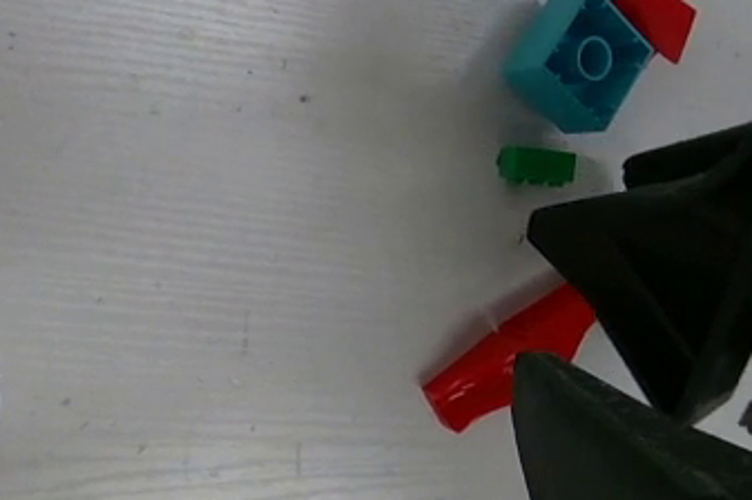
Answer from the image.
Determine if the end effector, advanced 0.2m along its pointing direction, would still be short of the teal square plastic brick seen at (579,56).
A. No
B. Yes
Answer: A
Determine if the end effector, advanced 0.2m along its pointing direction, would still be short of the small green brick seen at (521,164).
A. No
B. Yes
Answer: A
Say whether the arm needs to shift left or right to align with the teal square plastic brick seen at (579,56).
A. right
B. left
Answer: A
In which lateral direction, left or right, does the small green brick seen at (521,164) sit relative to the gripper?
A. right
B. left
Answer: A
